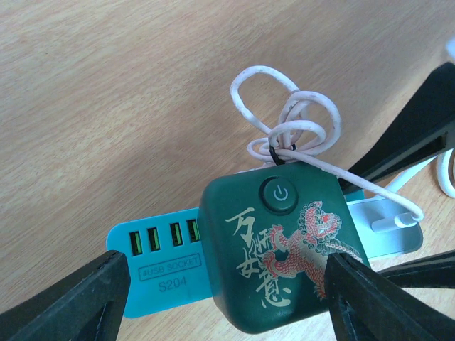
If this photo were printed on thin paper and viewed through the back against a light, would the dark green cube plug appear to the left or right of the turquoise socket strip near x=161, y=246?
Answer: left
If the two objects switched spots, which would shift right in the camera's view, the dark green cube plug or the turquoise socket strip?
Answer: the turquoise socket strip
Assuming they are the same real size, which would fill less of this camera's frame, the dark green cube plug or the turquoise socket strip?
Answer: the turquoise socket strip
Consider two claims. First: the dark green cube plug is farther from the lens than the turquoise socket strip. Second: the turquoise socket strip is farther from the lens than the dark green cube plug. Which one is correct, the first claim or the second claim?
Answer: the second claim
